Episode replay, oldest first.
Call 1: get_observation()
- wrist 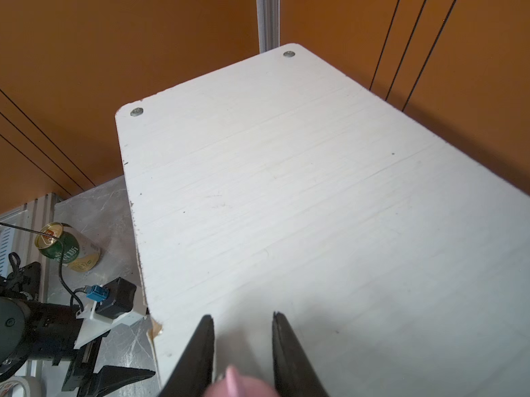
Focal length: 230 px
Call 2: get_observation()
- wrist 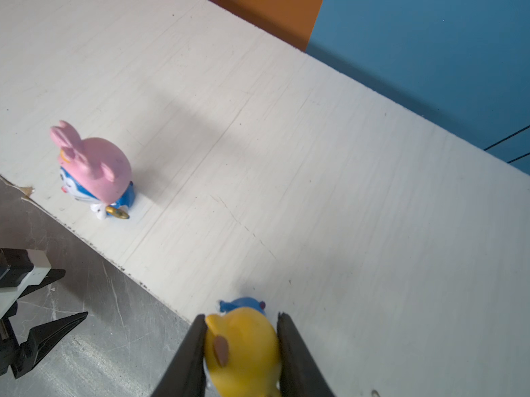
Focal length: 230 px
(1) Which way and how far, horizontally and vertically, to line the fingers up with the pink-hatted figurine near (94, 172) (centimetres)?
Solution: left 6 centimeters / up 6 centimeters
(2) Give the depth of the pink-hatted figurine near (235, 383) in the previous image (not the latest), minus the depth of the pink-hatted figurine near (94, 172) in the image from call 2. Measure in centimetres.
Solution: -3 centimeters
